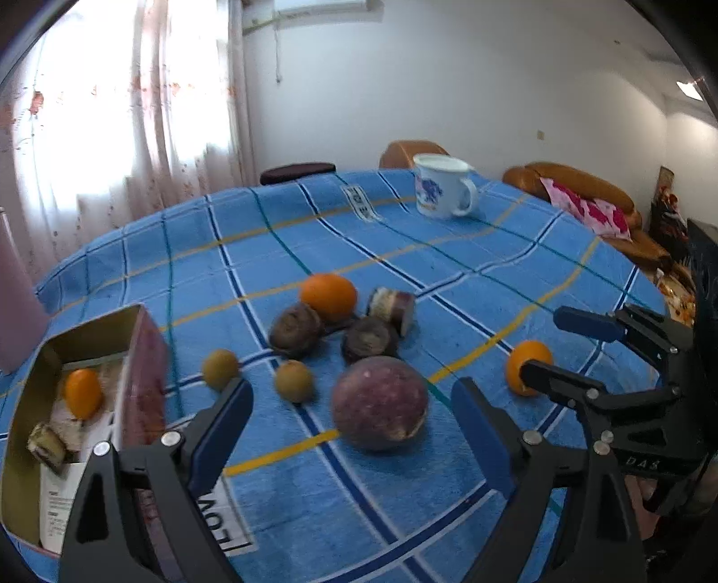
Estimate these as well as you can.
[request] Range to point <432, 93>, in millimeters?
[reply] ~1801 millimeters.
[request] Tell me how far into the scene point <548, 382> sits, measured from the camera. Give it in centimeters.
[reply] ~11.5 centimeters.
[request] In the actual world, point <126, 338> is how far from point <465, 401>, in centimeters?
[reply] ~26.0 centimeters.
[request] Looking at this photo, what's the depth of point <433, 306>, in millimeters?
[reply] ~233 millimeters.
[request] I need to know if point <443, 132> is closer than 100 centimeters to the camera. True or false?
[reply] False.
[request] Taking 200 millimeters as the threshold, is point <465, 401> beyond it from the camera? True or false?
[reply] False.
